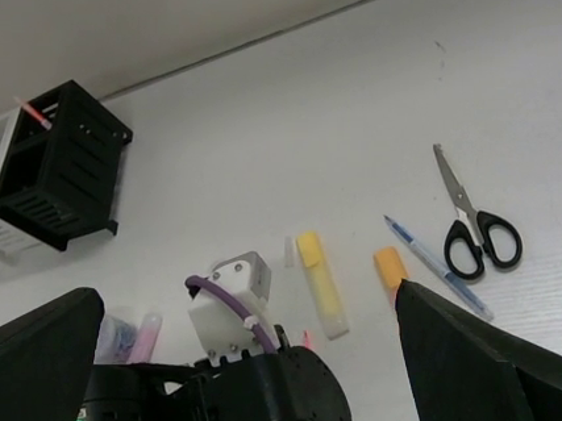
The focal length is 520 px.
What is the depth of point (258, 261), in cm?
39.6
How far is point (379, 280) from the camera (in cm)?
50.3
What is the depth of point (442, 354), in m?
0.110
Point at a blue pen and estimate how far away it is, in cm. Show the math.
Location: (416, 247)
Edges: (384, 216), (492, 319)
Size in the image = √((492 - 384)² + (319 - 216)²) = 149 px
Physical size ≈ 14.4 cm
Depth = focal length × physical size / size in the image = 520 × 14.4 / 149 = 50.3 cm
